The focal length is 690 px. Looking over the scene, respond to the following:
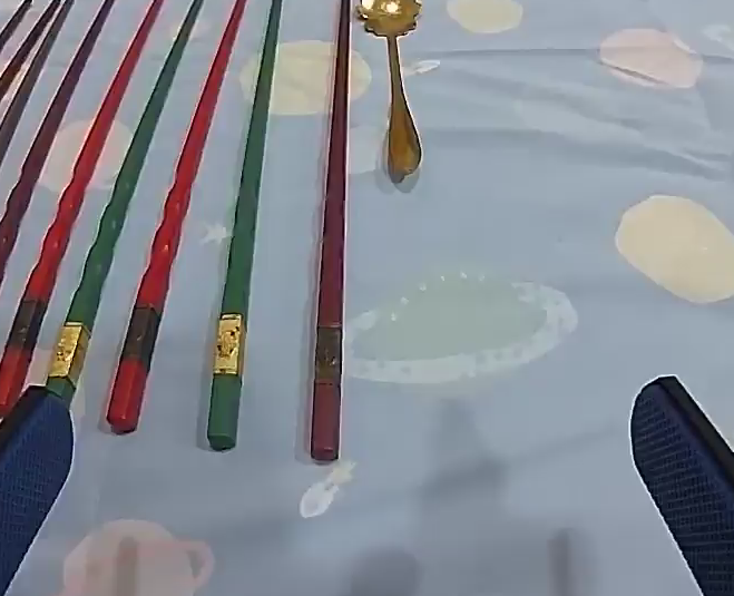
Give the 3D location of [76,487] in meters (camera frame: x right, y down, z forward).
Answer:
(-0.079, 0.054, 0.174)

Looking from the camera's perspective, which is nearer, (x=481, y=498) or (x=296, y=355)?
(x=481, y=498)

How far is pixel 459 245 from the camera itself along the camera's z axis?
0.221 m

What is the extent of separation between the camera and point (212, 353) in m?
0.200

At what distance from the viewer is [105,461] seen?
0.178 meters

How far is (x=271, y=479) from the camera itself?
177 millimetres

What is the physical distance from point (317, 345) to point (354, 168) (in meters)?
0.074

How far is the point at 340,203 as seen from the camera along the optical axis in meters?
0.231

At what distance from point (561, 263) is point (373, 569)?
11.2cm

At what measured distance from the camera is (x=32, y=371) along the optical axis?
19.5 centimetres

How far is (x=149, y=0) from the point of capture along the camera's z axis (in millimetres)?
316

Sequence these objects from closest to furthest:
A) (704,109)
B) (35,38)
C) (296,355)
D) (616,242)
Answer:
(296,355), (616,242), (704,109), (35,38)

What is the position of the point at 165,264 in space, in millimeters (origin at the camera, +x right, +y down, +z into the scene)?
(-65, -10, 216)

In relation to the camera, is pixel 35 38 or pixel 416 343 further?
pixel 35 38

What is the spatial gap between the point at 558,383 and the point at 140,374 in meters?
0.119

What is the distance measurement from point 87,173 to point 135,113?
0.038 meters

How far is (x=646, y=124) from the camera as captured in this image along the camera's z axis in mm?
251

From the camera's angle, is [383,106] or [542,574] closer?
[542,574]

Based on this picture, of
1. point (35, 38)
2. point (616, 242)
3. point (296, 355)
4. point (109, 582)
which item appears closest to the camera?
point (109, 582)

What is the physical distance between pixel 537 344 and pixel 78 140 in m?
0.190

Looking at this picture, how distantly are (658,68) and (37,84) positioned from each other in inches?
11.03

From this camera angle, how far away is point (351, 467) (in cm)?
17.9

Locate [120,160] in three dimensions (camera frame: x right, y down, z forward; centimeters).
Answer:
(-9.4, -5.0, 24.8)
